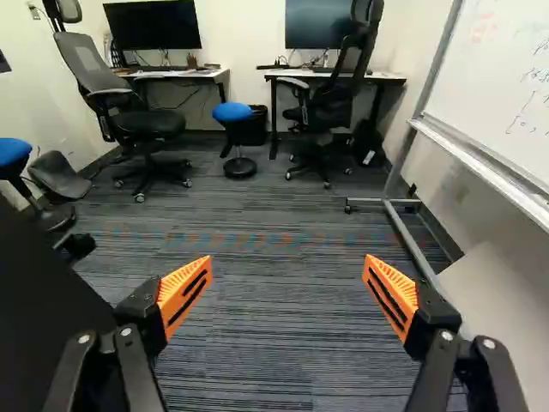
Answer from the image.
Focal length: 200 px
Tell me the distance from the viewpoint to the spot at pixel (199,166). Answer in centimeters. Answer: It's 208.4 cm away.
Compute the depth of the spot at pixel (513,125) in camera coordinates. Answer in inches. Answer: Approximately 25.1 in.
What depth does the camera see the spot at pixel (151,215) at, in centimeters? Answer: The depth is 151.2 cm.
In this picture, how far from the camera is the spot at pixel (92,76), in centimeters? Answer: The spot at pixel (92,76) sits about 127.8 cm away.
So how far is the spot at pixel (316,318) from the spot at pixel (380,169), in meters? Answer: About 1.707 m.
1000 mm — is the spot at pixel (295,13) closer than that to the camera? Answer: No
